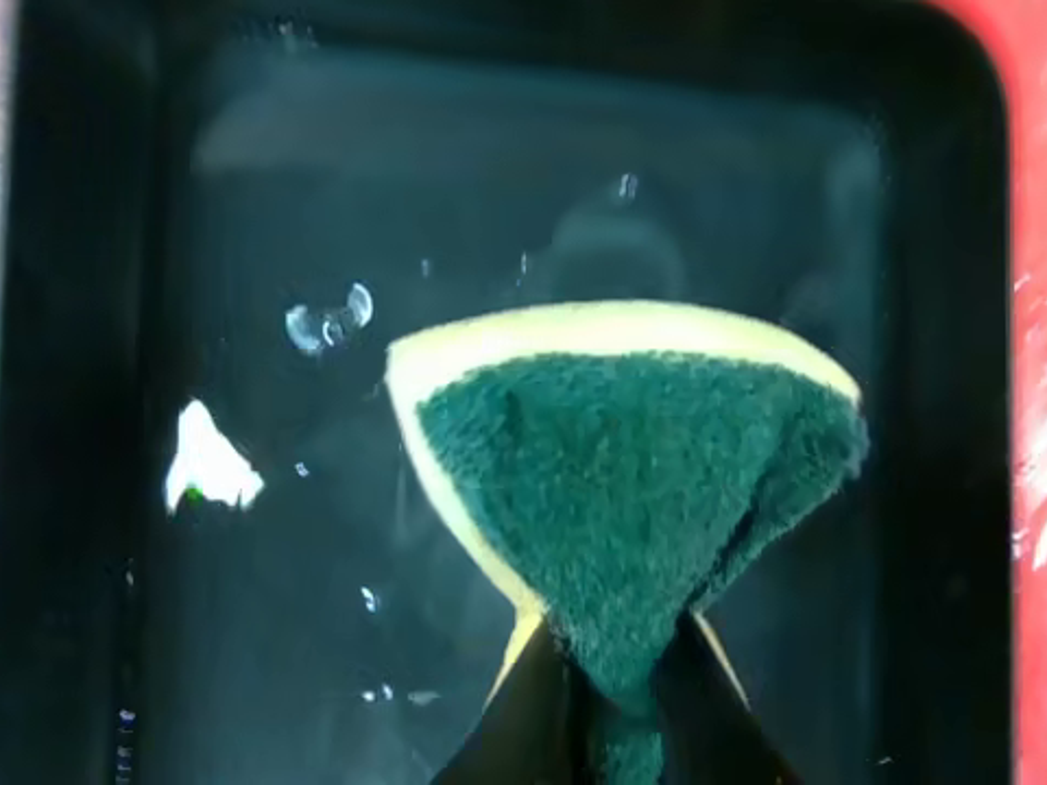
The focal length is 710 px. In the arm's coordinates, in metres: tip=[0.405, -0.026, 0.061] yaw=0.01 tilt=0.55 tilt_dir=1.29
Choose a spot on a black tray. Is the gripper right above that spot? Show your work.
Black tray: at (55, 437)
Going straight down, the gripper lands at: (615, 644)
Error right in the picture ≈ -0.093 m
Error up in the picture ≈ 0.027 m
Picture right, in the arm's axes = (cos(yaw), sin(yaw)) = (cos(0.01), sin(0.01)) = (1.000, 0.010)
Picture up, in the arm's axes = (-sin(yaw), cos(yaw)) = (-0.010, 1.000)
Move = error right × picture right + error up × picture up = -0.093 × (1.000, 0.010) + 0.027 × (-0.010, 1.000) = (-0.093, 0.026) m
Target = tip + move = (0.405, -0.026) + (-0.093, 0.026) = (0.312, 0.000) m
Length of the move = √((-0.093)² + 0.026²) = 0.097 m
Lined up (within 0.02 m)? 0.097 ≥ 0.02, so no
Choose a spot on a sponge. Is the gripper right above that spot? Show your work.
Sponge: at (633, 500)
Going straight down, the gripper lands at: (615, 644)
Error right in the picture ≈ -0.002 m
Error up in the picture ≈ 0.020 m
Picture right, in the arm's axes = (cos(yaw), sin(yaw)) = (cos(0.01), sin(0.01)) = (1.000, 0.010)
Picture up, in the arm's axes = (-sin(yaw), cos(yaw)) = (-0.010, 1.000)
Move = error right × picture right + error up × picture up = -0.002 × (1.000, 0.010) + 0.020 × (-0.010, 1.000) = (-0.002, 0.020) m
Target = tip + move = (0.405, -0.026) + (-0.002, 0.020) = (0.403, -0.006) m
Length of the move = √((-0.002)² + 0.020²) = 0.02010 m
Lined up (within 0.02 m)? 0.02010 ≥ 0.02, so no
